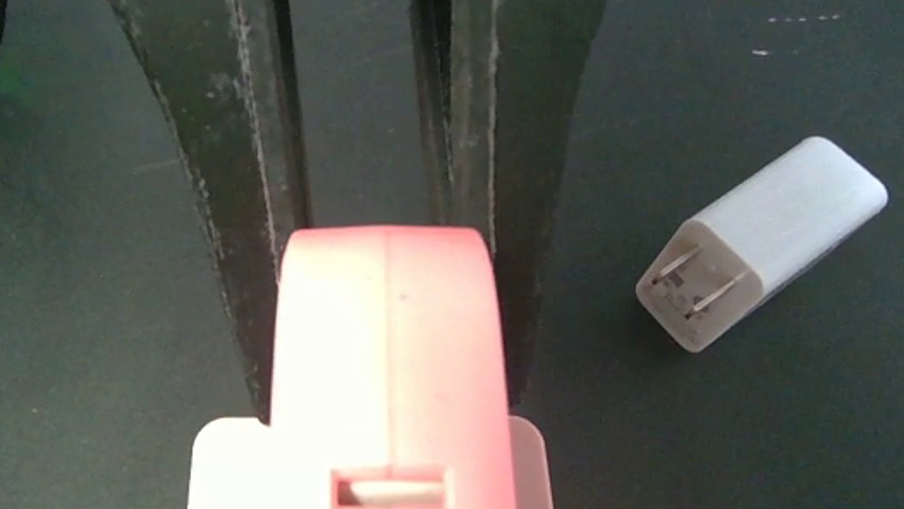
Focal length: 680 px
<question>width of the small white charger at x=738, y=251 in centimetres?</question>
<answer>2.8 cm.</answer>
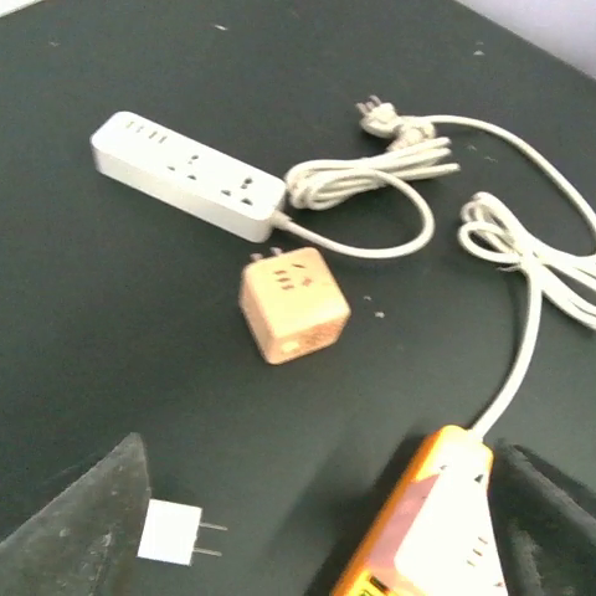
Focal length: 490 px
<question>width of the white power strip at x=155, y=160 in centimetres?</question>
<answer>5.7 cm.</answer>
